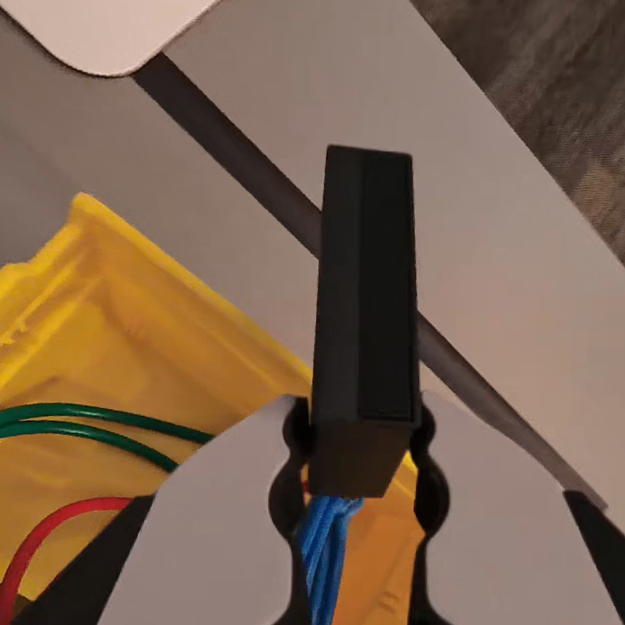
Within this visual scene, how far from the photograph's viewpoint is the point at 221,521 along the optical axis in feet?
0.280

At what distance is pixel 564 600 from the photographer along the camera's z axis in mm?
63

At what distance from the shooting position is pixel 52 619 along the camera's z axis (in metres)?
0.069

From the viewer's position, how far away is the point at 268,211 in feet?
1.088

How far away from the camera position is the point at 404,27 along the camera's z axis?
39.3 centimetres

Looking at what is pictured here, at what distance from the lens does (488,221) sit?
1.239ft
